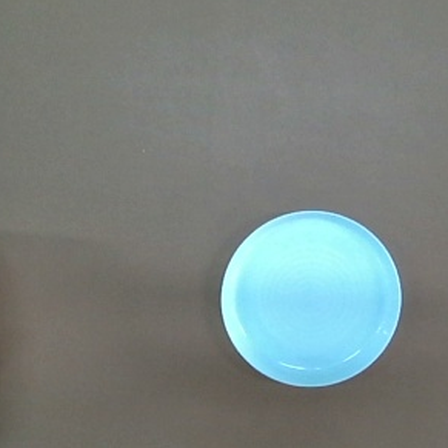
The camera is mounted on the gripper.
Tell me the width of the blue plate in the real world.
1. 9.9 cm 2. 5.3 cm 3. 2.9 cm 4. 18.4 cm

4. 18.4 cm

